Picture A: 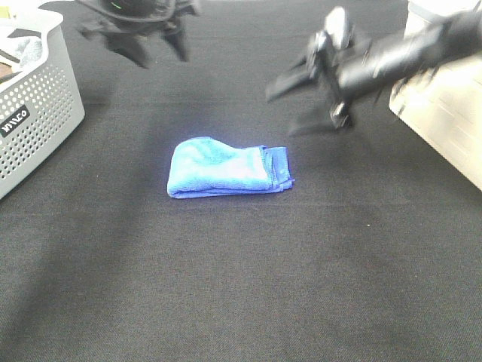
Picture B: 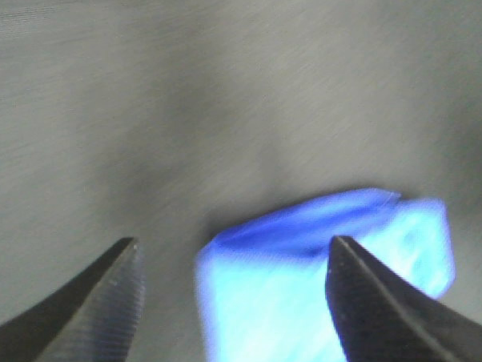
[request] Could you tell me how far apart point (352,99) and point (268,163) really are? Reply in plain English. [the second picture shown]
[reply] They're about 9.1 cm apart.
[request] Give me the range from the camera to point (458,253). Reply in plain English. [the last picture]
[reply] Looks like 35.1 cm.
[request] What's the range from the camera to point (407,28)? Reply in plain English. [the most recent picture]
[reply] Its depth is about 34.0 cm.
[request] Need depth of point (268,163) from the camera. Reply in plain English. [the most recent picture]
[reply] Looks like 31.6 cm.
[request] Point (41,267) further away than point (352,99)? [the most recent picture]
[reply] No.
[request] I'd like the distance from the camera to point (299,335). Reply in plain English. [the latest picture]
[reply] Roughly 29.0 cm.
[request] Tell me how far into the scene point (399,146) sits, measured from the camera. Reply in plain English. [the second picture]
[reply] Depth: 33.9 cm.
